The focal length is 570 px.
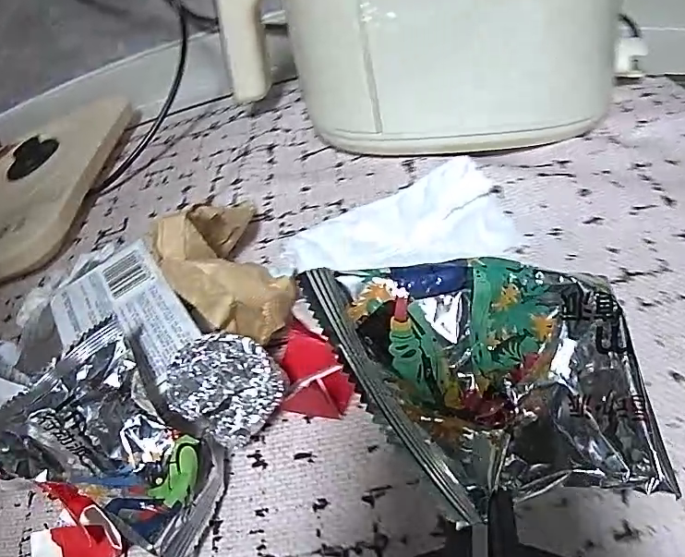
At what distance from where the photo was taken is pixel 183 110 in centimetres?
49.8

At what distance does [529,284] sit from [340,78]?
0.22 m

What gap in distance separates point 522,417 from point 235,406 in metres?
0.12

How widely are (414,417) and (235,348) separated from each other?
0.355 feet

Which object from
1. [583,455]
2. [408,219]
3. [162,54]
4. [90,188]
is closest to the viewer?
[583,455]

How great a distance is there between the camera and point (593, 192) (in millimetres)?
286

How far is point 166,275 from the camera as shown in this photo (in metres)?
0.25

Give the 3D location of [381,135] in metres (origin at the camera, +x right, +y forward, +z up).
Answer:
(0.021, 0.330, 0.085)

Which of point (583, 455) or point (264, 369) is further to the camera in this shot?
point (264, 369)

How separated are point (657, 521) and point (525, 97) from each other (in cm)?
23.1

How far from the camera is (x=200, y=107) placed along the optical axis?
1.611 feet

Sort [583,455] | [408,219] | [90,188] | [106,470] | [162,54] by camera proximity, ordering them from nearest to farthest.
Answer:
1. [583,455]
2. [106,470]
3. [408,219]
4. [90,188]
5. [162,54]

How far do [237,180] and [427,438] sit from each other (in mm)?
288

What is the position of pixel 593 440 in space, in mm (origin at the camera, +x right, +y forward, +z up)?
(61, 125, -39)

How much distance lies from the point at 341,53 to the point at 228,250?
0.407ft

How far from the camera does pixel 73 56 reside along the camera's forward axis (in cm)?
50.6

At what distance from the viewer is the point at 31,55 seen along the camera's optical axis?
498mm

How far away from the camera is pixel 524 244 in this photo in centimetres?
27.4

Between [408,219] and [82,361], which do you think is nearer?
[82,361]

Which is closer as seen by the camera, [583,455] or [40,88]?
[583,455]

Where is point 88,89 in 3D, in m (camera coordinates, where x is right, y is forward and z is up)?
(-0.268, 0.522, 0.198)

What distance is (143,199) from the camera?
39.6 cm

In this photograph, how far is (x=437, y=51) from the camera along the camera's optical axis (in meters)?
0.28
